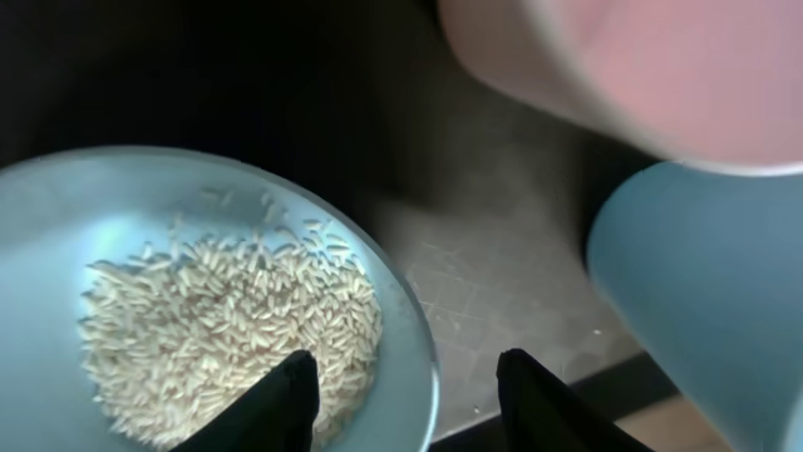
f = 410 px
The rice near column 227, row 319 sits 122mm from the camera.
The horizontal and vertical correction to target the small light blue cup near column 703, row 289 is 64mm to the right and 23mm up.
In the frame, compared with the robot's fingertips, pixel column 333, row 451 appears lower.
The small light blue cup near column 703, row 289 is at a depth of 86mm.
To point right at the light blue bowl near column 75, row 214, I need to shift 83mm to the left and 30mm up.
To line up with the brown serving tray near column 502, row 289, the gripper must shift right.
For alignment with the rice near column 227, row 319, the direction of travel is left.
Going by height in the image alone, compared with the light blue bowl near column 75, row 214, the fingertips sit lower.
